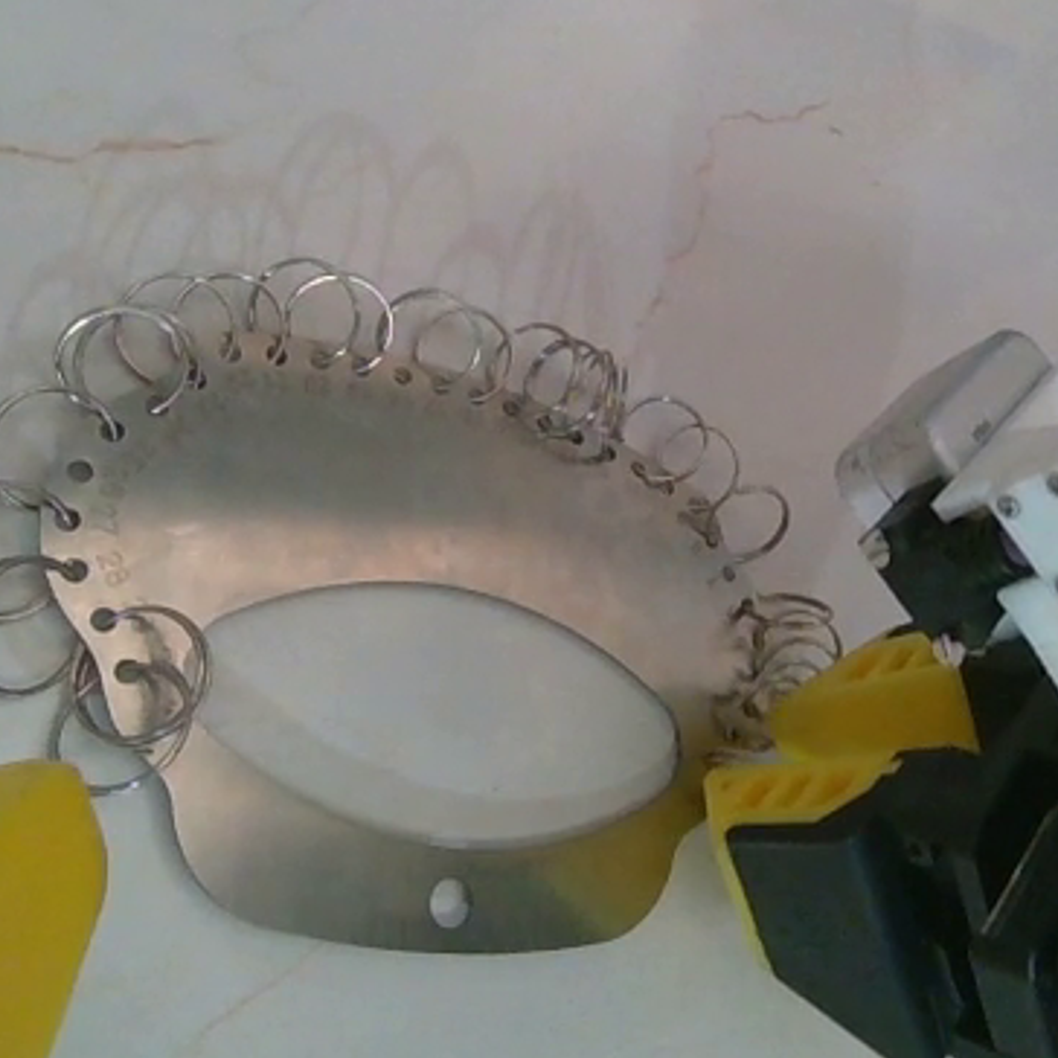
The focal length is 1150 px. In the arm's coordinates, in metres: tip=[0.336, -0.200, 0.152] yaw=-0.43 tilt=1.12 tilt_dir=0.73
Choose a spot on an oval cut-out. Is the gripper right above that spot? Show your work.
Oval cut-out: at (446, 713)
Where the gripper would land: (143, 930)
Gap right in the image ≈ 0.052 m
Gap up in the image ≈ 0.043 m
Image right, in the arm's axes = (cos(yaw), sin(yaw)) = (cos(-0.43), sin(-0.43)) = (0.909, -0.417)
Image up, in the arm's axes = (-sin(yaw), cos(yaw)) = (0.417, 0.909)
Move = gap right * image right + gap up * image up = 0.052 * (0.909, -0.417) + 0.043 * (0.417, 0.909) = (0.065, 0.017) m
Goal = tip + move = (0.336, -0.200) + (0.065, 0.017) = (0.401, -0.183) m
Distance to move = sqrt(0.065^2 + 0.017^2) = 0.067 m
Lined up (within 0.02 m)? 0.067 >= 0.02, so no
